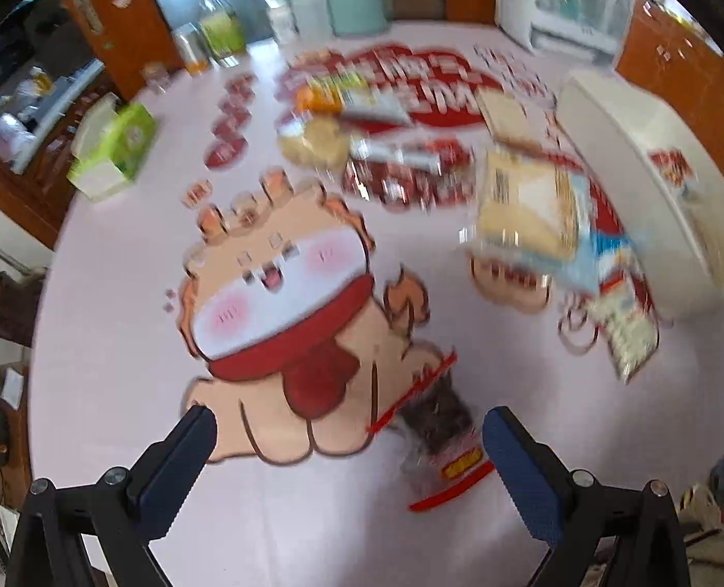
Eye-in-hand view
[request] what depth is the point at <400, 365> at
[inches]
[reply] Roughly 8.3 inches from the viewpoint.
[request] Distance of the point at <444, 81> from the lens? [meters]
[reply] The point at <444, 81> sits about 0.356 meters away.
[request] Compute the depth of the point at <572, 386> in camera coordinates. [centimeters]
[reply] Estimated at 19.2 centimeters.
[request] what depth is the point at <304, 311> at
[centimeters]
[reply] 23.1 centimeters from the camera.
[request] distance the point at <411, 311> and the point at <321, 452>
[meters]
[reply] I get 0.116 meters.
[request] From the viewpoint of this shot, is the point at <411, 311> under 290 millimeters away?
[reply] yes
